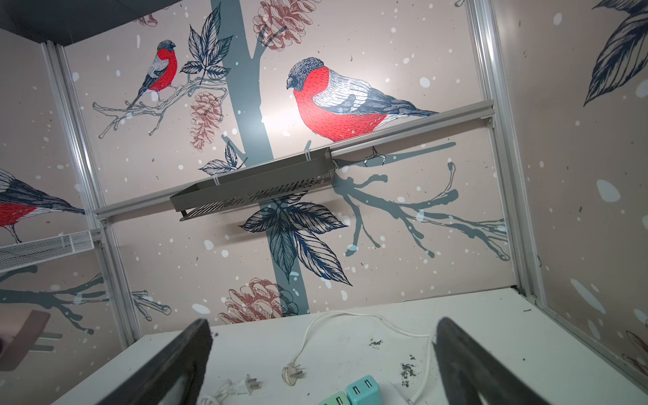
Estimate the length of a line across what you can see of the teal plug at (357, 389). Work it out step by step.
Actual size ≈ 4.3 cm
Opposite edges: (346, 389), (379, 389)
Apparent size = 379 - 346 = 33 px
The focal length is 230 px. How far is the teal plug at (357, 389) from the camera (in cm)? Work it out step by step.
Distance from the camera = focal length × actual size / apparent size = 230 × 4.3 / 33 = 30.0 cm
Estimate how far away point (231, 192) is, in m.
0.523
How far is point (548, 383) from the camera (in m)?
0.321
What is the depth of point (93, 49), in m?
0.733
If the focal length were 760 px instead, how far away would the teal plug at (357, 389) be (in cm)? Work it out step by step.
Distance from the camera = focal length × actual size / apparent size = 760 × 4.3 / 33 = 99.0 cm
